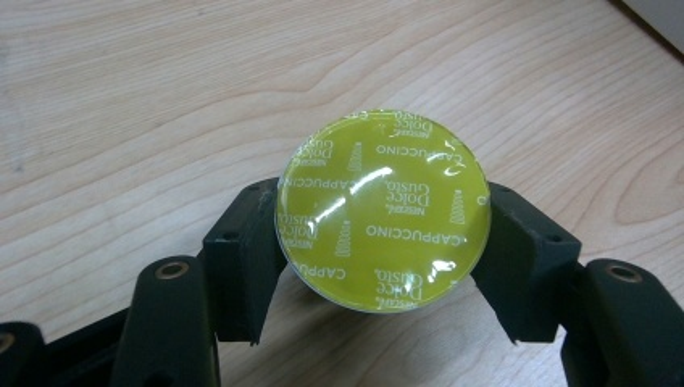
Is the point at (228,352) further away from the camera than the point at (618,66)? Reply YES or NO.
NO.

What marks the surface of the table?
It has a pale wood grain pattern with curving lines.

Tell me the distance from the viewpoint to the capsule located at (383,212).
81 millimetres.

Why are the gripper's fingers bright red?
They aren't red; the gripper's fingers are black.

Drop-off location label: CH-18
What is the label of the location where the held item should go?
CH-18

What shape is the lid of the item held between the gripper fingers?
Round

